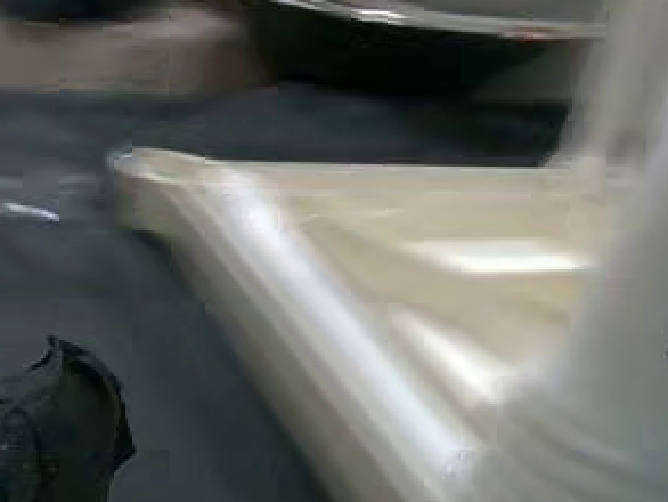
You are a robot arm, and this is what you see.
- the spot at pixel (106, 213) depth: 0.556 m
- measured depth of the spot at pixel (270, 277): 0.460 m
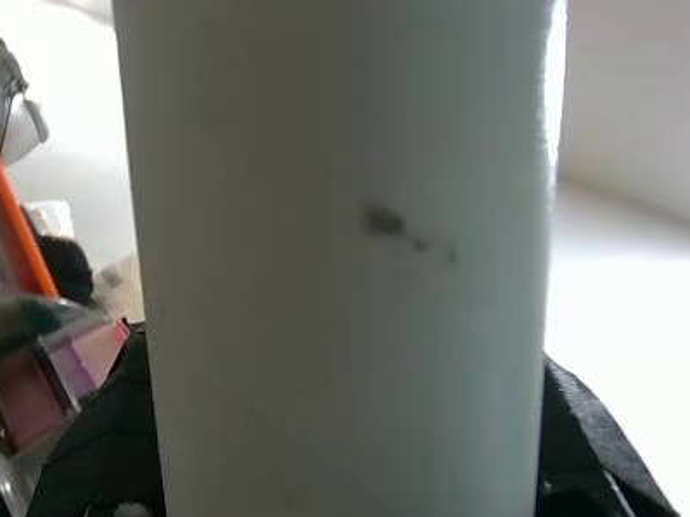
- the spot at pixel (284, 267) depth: 0.054 m
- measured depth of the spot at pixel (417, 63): 0.051 m
